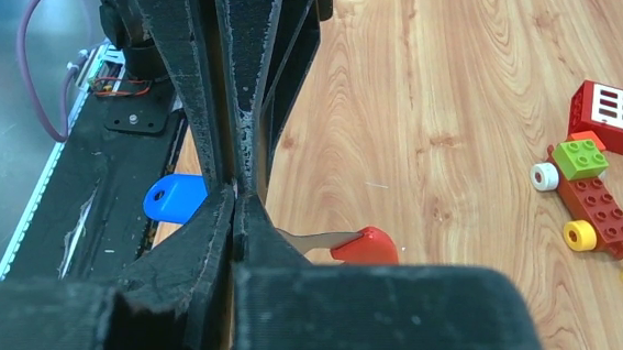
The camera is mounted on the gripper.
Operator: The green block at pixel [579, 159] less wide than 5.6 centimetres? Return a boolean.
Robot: true
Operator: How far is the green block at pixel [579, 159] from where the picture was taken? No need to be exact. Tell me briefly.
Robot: Depth: 43 centimetres.
